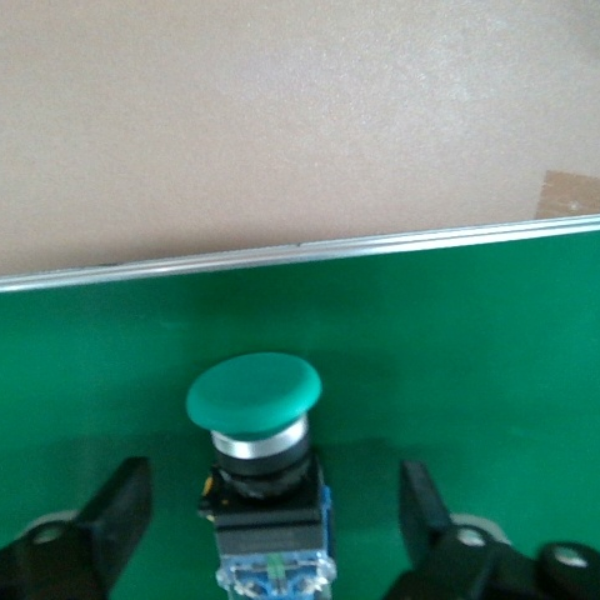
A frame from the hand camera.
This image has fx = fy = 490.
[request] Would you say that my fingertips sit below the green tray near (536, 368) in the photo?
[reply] Yes.
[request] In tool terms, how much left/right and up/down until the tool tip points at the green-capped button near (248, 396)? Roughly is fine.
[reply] 1 centimeter to the left and 3 centimeters up, roughly.
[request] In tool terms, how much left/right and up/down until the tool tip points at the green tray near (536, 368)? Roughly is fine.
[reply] 8 centimeters to the right and 4 centimeters up, roughly.
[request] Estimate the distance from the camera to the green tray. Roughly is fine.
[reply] I'd estimate 16 centimeters.
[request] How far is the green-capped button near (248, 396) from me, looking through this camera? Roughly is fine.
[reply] The green-capped button near (248, 396) sits about 15 centimeters away.
